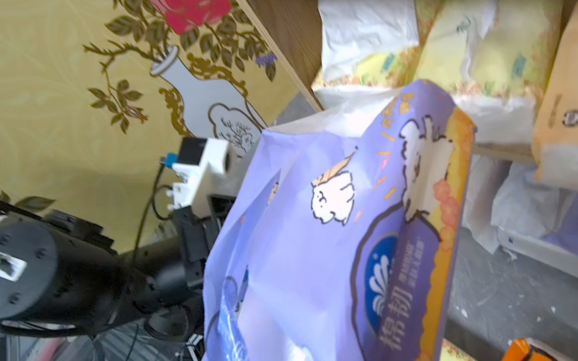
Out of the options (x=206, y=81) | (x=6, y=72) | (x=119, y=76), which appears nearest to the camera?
(x=6, y=72)

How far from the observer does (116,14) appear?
592 mm

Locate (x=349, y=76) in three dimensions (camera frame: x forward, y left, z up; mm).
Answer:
(300, -56, 84)

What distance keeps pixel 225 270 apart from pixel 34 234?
16.3 centimetres

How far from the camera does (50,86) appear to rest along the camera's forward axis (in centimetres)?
58.7

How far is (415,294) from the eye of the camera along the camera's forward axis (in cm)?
10.0

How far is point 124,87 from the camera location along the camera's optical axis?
634mm

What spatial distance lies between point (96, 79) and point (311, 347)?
63.2 centimetres

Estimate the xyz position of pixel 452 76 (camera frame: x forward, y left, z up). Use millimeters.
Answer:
(238, -121, 71)

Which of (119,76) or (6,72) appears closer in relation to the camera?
(6,72)

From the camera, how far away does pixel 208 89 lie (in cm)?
70.2

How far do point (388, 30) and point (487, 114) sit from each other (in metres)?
0.114

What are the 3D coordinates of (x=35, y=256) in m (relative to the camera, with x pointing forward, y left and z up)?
(0.238, 0.158, -0.047)

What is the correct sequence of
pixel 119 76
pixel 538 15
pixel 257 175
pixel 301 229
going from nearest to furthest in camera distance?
1. pixel 301 229
2. pixel 257 175
3. pixel 538 15
4. pixel 119 76

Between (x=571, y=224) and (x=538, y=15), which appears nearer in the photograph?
(x=538, y=15)

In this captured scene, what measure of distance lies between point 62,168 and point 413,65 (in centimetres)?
59.8

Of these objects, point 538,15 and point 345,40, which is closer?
point 538,15

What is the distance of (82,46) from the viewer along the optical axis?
0.587 m

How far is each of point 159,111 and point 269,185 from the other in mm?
576

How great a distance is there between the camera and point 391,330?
0.302ft

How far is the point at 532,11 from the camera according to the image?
0.232 metres

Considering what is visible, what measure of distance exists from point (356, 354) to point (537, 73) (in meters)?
0.226

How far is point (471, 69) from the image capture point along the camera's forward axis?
230 mm
